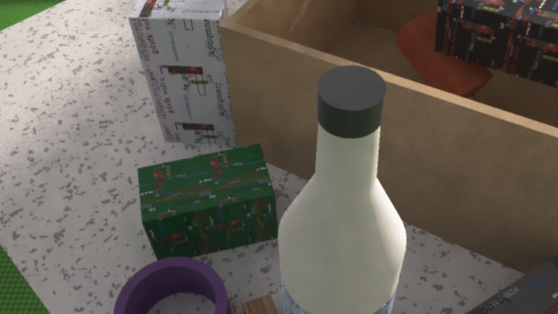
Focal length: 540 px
i need the depth for the box near (557, 33)
Round it.
approximately 50 centimeters

i need the depth for pixel (354, 84)
Round it.
approximately 24 centimeters

i need the depth for pixel (169, 71)
Round it.
approximately 56 centimeters

i need the depth for pixel (65, 292)
Round it.
approximately 51 centimeters

i need the depth for pixel (203, 85)
Round it.
approximately 57 centimeters

i need the depth for pixel (274, 84)
Round it.
approximately 51 centimeters

Say whether pixel (473, 293) is located less than 30 centimeters from the camera that shot this. (yes/no)
no

